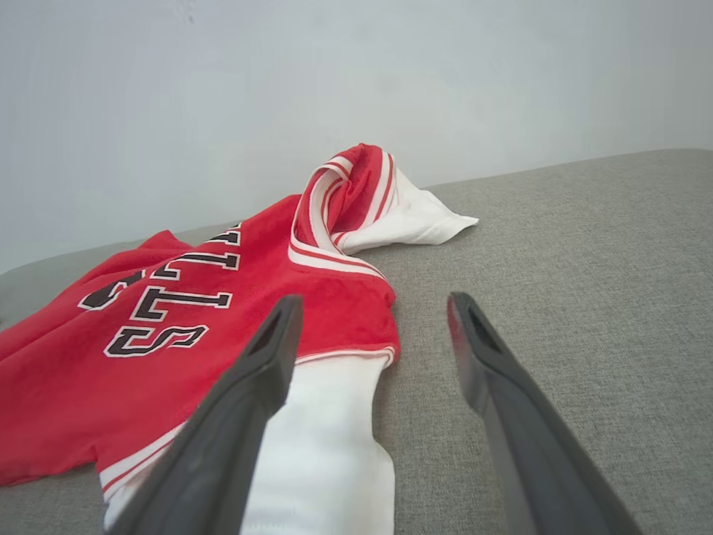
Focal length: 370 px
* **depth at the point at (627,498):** 12.5 cm
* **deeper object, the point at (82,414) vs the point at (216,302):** the point at (216,302)
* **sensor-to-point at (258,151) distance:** 60.1 cm
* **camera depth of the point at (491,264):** 25.6 cm
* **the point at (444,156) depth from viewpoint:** 56.2 cm
